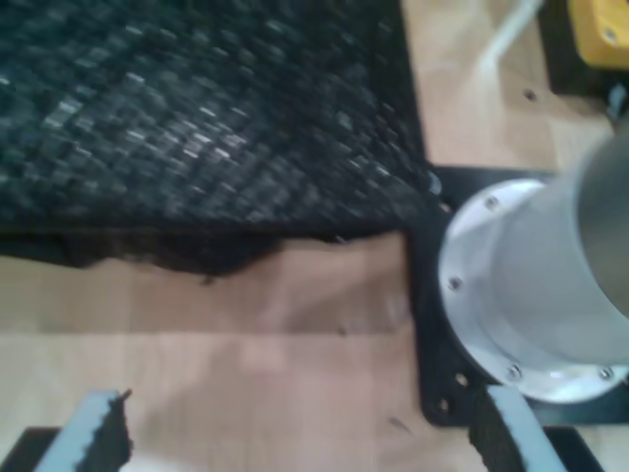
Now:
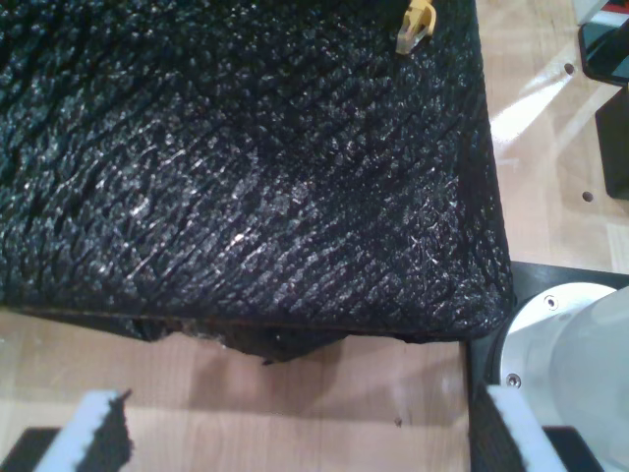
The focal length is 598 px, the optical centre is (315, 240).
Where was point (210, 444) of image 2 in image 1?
[152, 366]
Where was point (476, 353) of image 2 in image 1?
[418, 258]
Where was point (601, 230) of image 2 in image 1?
[545, 129]
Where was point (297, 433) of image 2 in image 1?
[240, 348]
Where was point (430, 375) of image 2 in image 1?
[373, 283]
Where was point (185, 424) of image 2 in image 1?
[124, 348]
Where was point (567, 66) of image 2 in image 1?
out of view
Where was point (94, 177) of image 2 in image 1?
out of view
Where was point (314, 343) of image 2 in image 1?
[246, 257]
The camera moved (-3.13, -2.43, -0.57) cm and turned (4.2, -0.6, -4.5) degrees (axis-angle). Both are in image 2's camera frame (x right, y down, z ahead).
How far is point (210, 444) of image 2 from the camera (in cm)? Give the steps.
Match in image 1: (152, 366)
Lens distortion: small
With the camera's turn undone = (152, 366) rotated by (-4.2, 0.6, 4.5) degrees = (145, 399)
Parallax in x = 145 - 210 = -65 px
Pixels from centre = 145 - 315 = -170 px
Depth = (focal length × move right - pixels from centre × move ahead) / parallax = (598 × (-3.13) - (-170) × (-0.57)) / (-65) = (-1871.74 - 96.9) / (-65) = -1968.64 / (-65) = 30.3 cm
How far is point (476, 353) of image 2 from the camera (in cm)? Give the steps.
Match in image 1: (418, 258)
Lens distortion: small
With the camera's turn undone = (418, 258) rotated by (-4.2, 0.6, 4.5) degrees = (422, 310)
Parallax in x = 422 - 476 = -54 px
Pixels from centre = 422 - 315 = 107 px
Depth = (focal length × move right - pixels from centre × move ahead) / parallax = (598 × (-3.13) - 107 × (-0.57)) / (-54) = (-1871.74 - (-60.99)) / (-54) = -1810.75 / (-54) = 33.5 cm
